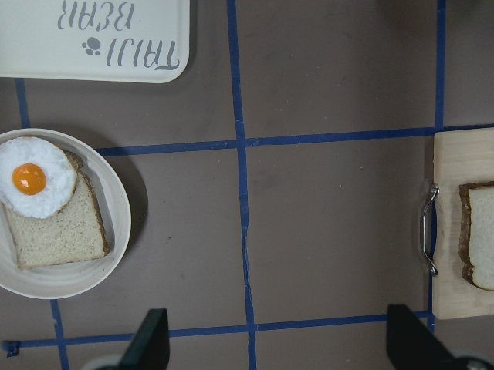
the bread located at (475, 196) left-right relation to gripper: Right
measured fingertip distance to the wooden board located at (464, 153): 0.364 metres
lateral correction for the plate located at (69, 279): Left
the bread located at (475, 196) ahead of fingertips along the gripper's pointing direction: 0.257 metres
range to the plate located at (69, 279): 0.433 metres
